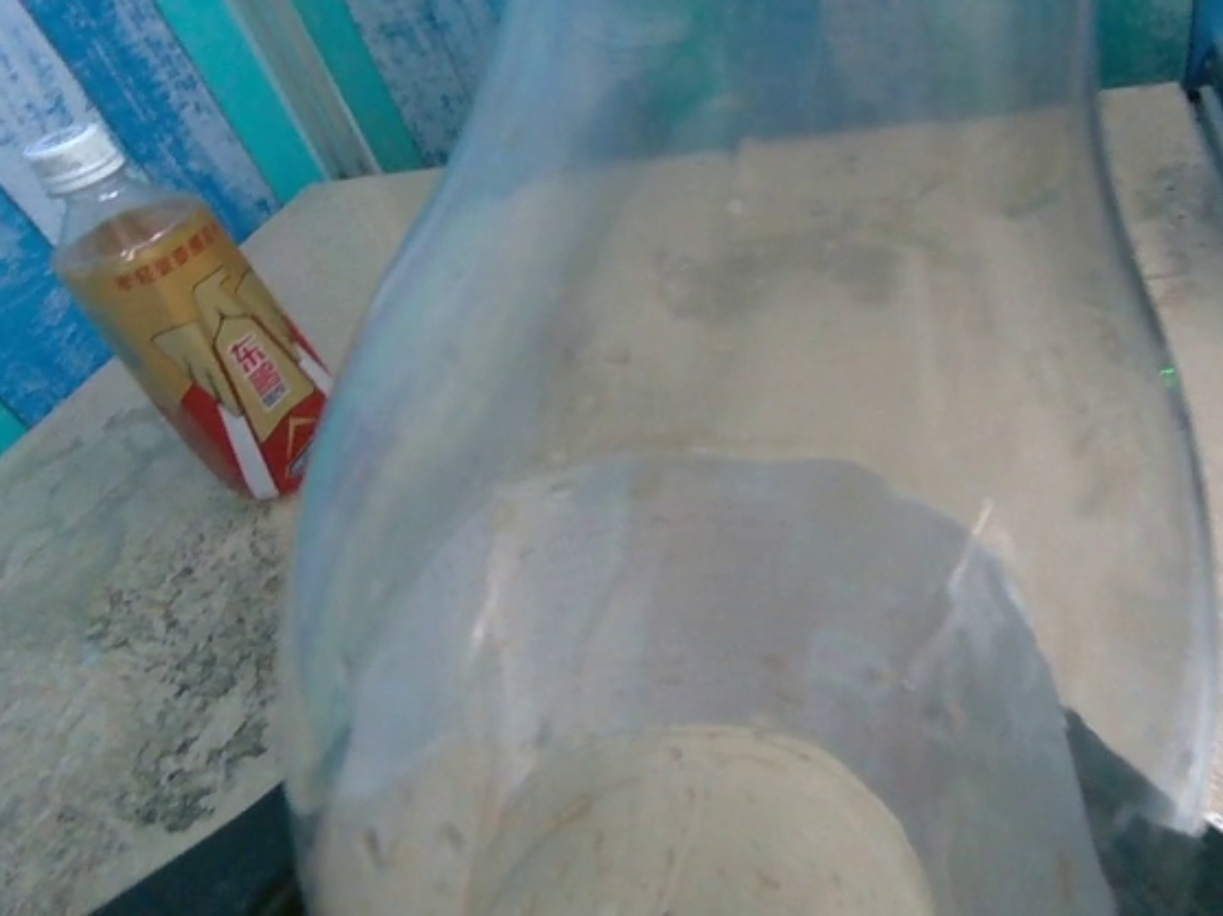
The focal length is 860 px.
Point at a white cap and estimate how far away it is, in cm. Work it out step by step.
Pixel: (79, 154)
Endpoints: (60, 129), (88, 186)
Size in the image = sqrt((88 - 60)^2 + (186 - 129)^2) = 64 px
Actual size: about 2.4 cm
Depth = focal length * actual size / size in the image = 860 * 2.4 / 64 = 32.2 cm
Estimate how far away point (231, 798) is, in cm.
30.5
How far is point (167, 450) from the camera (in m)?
0.493
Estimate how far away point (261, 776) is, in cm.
30.9
